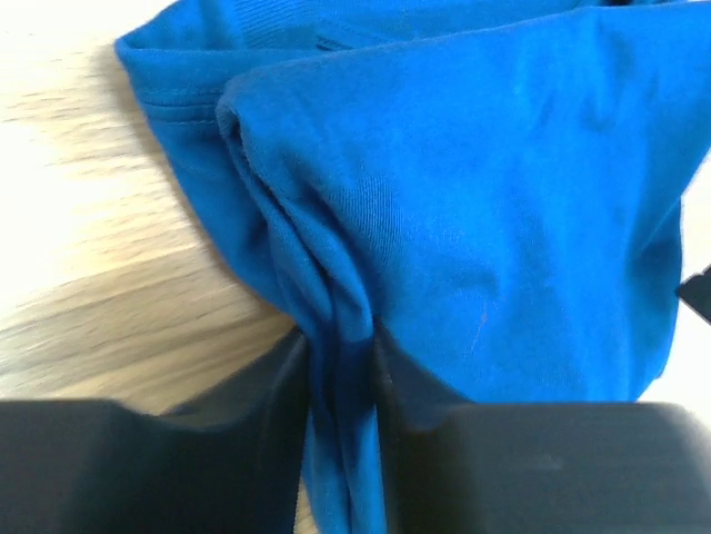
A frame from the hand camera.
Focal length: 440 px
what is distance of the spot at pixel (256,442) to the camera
about 7.0 centimeters
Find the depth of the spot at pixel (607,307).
about 21.0 centimeters
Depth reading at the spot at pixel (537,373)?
about 18.4 centimeters
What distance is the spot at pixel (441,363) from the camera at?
about 15.9 centimeters
